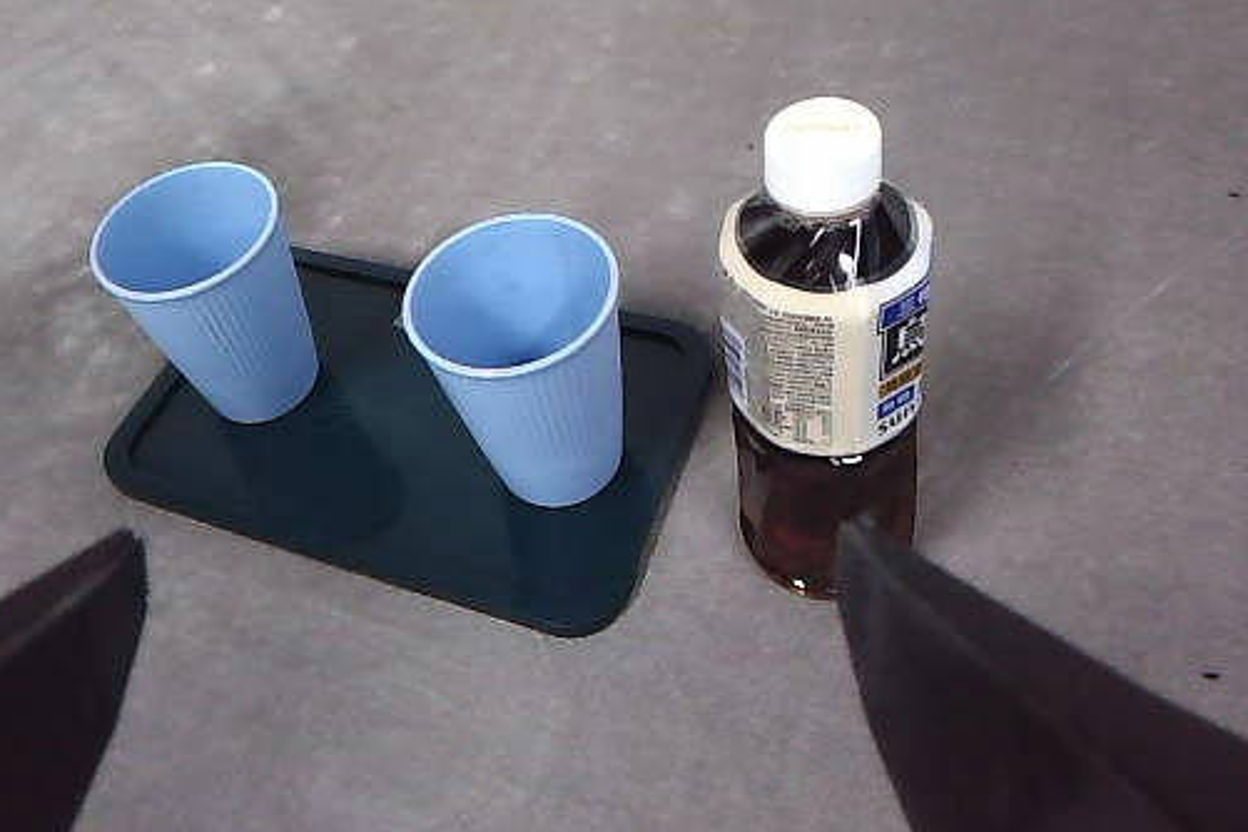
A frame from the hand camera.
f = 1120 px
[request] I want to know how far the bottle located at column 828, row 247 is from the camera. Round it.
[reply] Roughly 31cm.
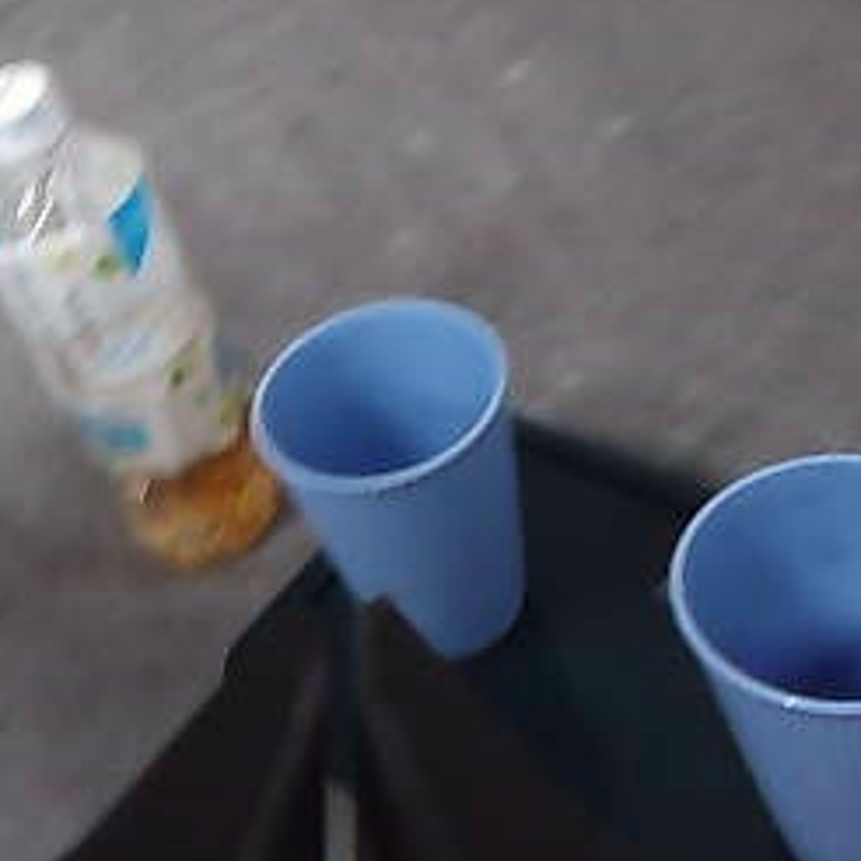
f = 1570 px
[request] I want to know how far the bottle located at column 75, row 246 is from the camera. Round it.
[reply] Roughly 50cm.
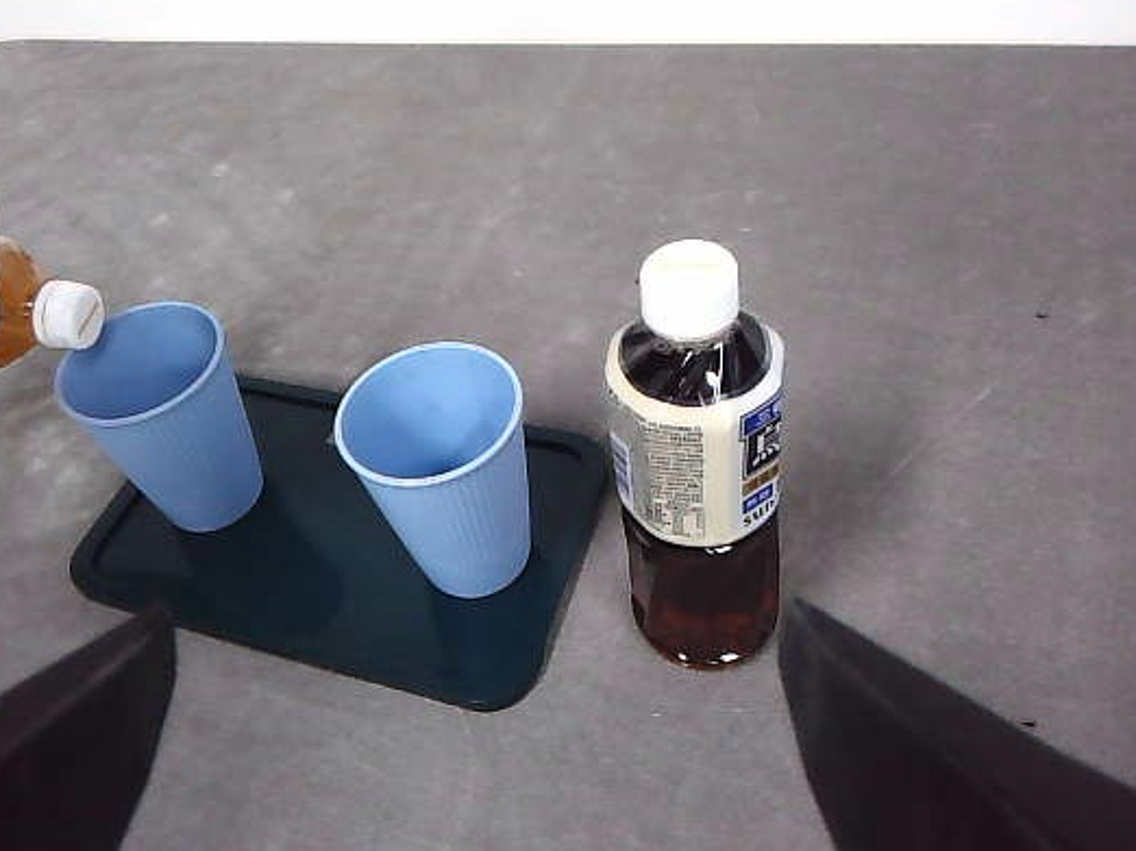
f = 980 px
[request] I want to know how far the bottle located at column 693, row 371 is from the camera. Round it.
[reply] Roughly 32cm.
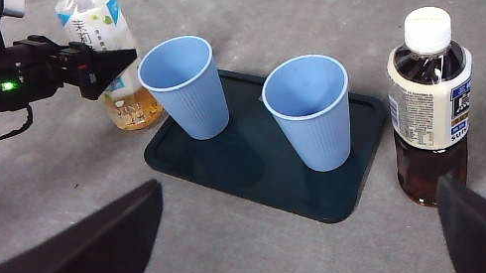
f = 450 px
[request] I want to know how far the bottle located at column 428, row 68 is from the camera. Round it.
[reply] Roughly 31cm.
